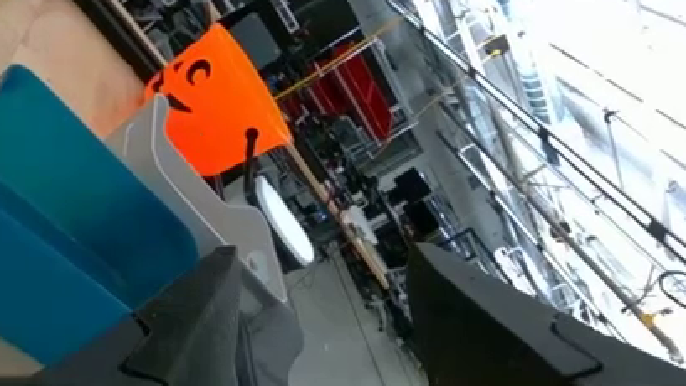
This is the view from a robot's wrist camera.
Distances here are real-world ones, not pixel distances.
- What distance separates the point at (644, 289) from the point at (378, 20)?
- Approximately 267 centimetres
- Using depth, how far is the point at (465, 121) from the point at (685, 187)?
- Approximately 147 centimetres
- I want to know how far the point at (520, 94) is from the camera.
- Approximately 432 centimetres
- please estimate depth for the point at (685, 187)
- Approximately 388 centimetres
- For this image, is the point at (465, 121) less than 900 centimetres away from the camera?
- Yes
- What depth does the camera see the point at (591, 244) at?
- Approximately 441 centimetres
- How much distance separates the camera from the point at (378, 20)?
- Approximately 409 centimetres
